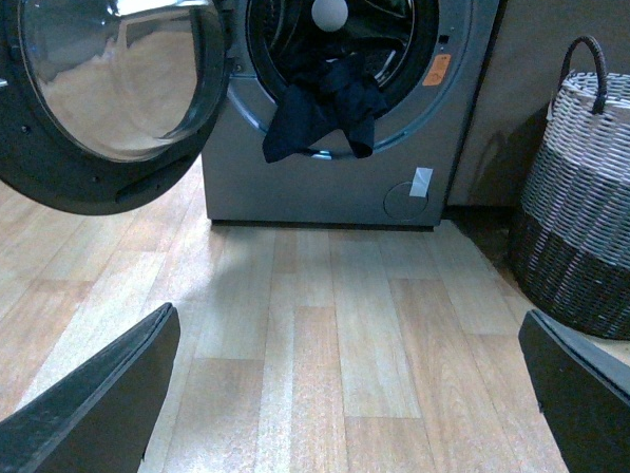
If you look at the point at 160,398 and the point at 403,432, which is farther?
the point at 403,432

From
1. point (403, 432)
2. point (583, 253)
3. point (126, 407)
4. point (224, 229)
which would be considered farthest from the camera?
point (224, 229)

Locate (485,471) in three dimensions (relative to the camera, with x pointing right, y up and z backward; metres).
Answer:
(0.253, -0.348, -0.617)

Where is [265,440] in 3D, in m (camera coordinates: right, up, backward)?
(-0.076, -0.313, -0.637)

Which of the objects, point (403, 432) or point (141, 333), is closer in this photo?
point (141, 333)

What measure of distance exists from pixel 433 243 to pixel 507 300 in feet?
0.810

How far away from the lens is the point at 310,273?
0.987m

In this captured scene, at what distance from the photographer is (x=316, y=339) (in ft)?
2.695

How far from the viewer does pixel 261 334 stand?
82.0cm

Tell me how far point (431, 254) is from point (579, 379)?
1039 millimetres

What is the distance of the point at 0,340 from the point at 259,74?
0.723 meters

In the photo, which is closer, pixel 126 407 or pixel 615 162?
pixel 126 407

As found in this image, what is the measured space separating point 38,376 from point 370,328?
2.000ft

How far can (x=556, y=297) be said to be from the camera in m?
0.929

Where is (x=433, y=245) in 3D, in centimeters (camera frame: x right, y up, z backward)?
(31.5, -2.4, -112.9)

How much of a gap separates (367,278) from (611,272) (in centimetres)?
48.3

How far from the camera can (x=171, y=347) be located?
0.317 feet

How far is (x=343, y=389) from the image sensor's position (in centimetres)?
72.9

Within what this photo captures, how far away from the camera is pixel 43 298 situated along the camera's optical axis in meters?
0.854

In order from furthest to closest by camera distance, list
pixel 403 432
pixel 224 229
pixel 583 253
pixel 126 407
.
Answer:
pixel 224 229 → pixel 583 253 → pixel 403 432 → pixel 126 407

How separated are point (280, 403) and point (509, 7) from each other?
885 mm

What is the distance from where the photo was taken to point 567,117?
835 mm

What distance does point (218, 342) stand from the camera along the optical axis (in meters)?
0.792
